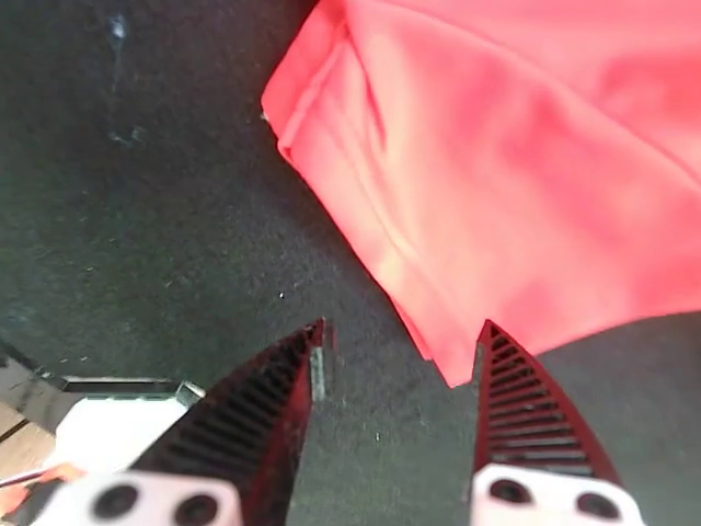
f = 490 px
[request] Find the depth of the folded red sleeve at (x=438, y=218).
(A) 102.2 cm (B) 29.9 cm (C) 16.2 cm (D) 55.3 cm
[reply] (C) 16.2 cm
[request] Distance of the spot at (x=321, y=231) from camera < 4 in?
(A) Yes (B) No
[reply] (B) No
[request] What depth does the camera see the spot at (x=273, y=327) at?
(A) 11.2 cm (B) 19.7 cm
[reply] (B) 19.7 cm
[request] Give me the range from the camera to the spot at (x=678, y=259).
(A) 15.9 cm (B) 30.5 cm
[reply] (A) 15.9 cm
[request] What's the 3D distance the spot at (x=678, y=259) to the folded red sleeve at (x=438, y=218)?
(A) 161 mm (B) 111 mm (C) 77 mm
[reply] (C) 77 mm
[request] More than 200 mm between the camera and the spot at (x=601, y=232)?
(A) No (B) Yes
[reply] (A) No
